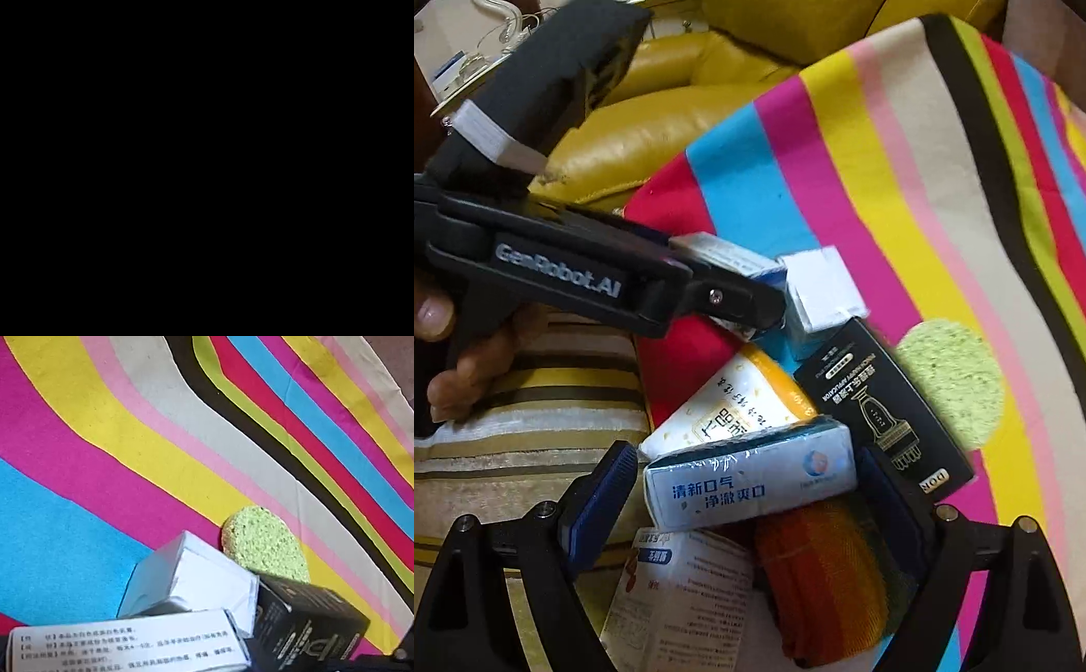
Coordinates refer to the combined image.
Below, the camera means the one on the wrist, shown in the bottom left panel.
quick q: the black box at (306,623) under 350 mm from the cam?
Yes.
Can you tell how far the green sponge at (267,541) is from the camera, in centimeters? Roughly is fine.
Looks like 22 cm.
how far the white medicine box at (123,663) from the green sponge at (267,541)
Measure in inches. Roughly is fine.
I'd say 6 in.
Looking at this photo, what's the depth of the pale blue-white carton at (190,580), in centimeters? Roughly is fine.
Maybe 12 cm.
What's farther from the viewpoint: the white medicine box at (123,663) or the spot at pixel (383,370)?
The spot at pixel (383,370) is further away.
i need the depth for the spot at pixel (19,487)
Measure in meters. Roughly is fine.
The camera is 0.13 m from the spot at pixel (19,487).
